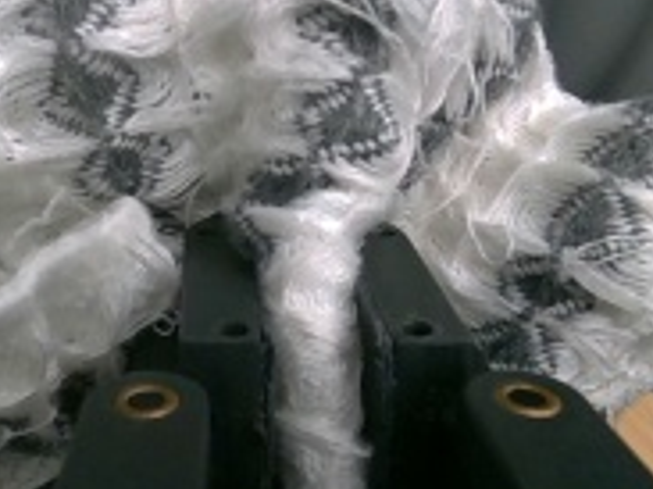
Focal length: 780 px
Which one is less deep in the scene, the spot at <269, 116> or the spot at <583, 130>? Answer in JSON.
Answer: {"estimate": "spot at <269, 116>"}
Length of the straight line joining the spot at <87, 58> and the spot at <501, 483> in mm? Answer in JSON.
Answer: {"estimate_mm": 68}
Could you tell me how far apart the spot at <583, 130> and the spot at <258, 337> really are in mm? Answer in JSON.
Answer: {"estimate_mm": 67}
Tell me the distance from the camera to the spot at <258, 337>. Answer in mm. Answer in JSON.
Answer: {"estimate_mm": 80}
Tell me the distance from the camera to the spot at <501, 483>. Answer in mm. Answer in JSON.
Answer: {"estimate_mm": 66}
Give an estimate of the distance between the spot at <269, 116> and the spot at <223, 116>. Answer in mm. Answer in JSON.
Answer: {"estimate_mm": 7}
